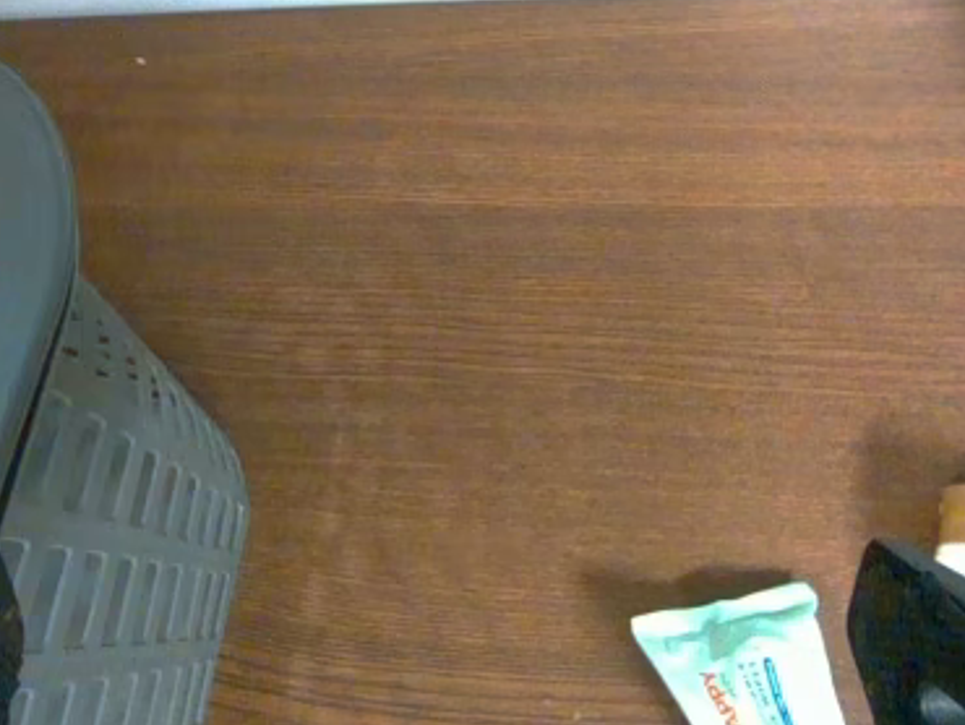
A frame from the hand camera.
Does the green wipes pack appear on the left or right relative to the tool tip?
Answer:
Right, I think.
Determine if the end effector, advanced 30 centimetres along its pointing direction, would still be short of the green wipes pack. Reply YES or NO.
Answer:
NO.
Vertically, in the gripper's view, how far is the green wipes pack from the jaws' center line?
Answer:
22.3 centimetres down relative to the gripper axis.
